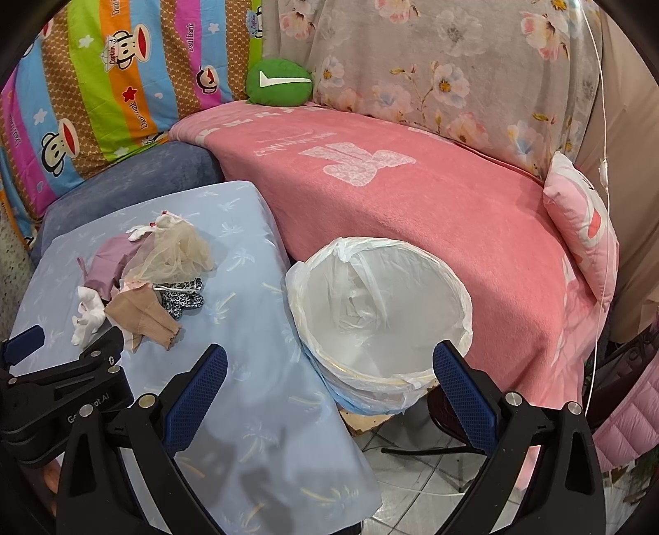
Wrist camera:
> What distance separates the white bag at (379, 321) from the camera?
About 51.5 centimeters
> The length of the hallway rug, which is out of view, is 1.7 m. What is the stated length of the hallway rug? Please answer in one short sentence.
The stated length of the hallway rug is 1.7 m.
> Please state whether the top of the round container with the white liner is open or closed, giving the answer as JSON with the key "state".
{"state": "open"}
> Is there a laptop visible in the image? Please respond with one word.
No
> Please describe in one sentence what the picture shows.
The picture shows black gripper arms with blue pads in front of a light blue covered surface holding a small pile of fabric items, beside a lined round container and a seat draped in pink fabric.
